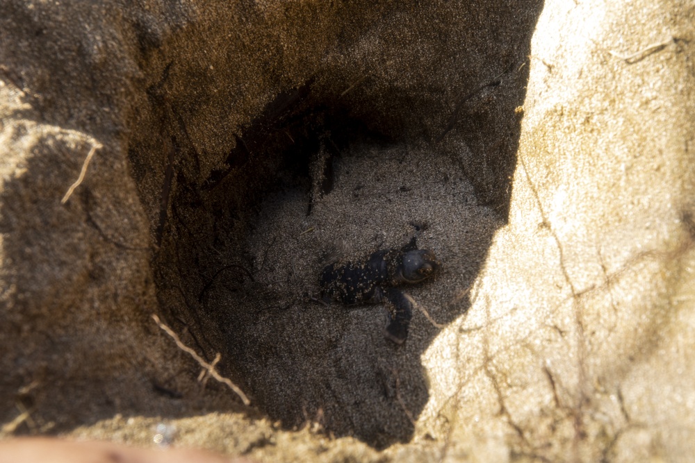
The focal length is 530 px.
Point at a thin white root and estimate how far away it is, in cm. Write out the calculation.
Location: (202, 362)
Edges: (152, 317), (249, 403)
Size in pixels = √((249 - 152)² + (403 - 317)²) = 130 px
Physical size ≈ 5.0 cm
Depth = focal length · physical size / size in pixels = 530 · 5.0 / 130 = 20.4 cm
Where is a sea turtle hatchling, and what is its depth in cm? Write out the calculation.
Location: (381, 282)
Edges: (322, 288), (440, 267)
Size in pixels = √((440 - 322)² + (288 - 267)²) = 120 px
Physical size ≈ 5.9 cm
Depth = focal length · physical size / size in pixels = 530 · 5.9 / 120 = 26.1 cm
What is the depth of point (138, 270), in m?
0.214
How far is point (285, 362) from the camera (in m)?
0.249
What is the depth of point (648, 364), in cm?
19.1
